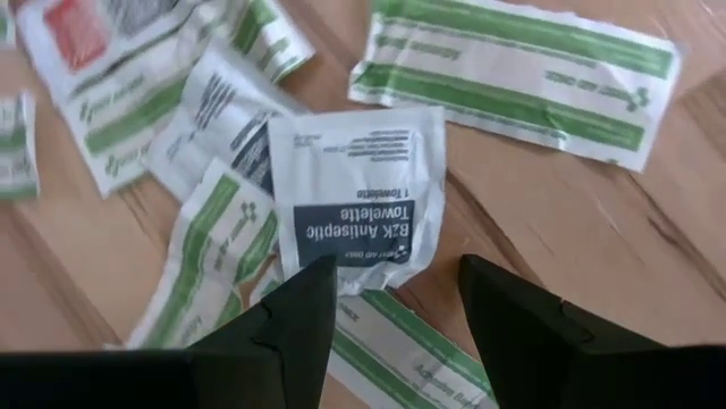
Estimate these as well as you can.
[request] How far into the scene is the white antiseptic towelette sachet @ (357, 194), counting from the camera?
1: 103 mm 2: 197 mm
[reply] 1
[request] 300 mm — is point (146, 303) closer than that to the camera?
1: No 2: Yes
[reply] 2
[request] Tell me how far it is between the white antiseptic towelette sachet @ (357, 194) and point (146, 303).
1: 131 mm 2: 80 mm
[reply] 2
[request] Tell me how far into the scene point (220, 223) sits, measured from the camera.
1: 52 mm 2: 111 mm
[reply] 2
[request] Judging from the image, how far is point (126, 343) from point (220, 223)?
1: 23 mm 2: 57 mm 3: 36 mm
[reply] 2
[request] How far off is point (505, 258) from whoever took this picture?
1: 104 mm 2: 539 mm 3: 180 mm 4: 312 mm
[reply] 1
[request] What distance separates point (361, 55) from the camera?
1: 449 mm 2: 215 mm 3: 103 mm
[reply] 3
